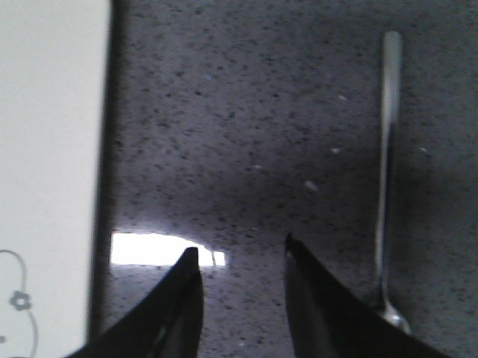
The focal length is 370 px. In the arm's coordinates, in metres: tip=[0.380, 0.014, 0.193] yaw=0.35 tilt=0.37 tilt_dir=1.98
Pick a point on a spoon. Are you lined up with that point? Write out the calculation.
Spoon: pixel (382, 306)
Spot straight below the gripper: (248, 231)
Error right in the picture ≈ 0.070 m
Error up in the picture ≈ -0.042 m
Picture right, in the arm's axes = (cos(yaw), sin(yaw)) = (cos(0.35), sin(0.35)) = (0.939, 0.343)
Picture up, in the arm's axes = (-sin(yaw), cos(yaw)) = (-0.343, 0.939)
Move = error right * picture right + error up * picture up = 0.070 * (0.939, 0.343) + (-0.042) * (-0.343, 0.939) = (0.080, -0.015) m
Goal = tip + move = (0.380, 0.014) + (0.080, -0.015) = (0.460, -0.001) m
Length of the move = sqrt(0.080^2 + (-0.015)^2) = 0.081 m
Lined up (within 0.02 m)? 0.081 >= 0.02, so no
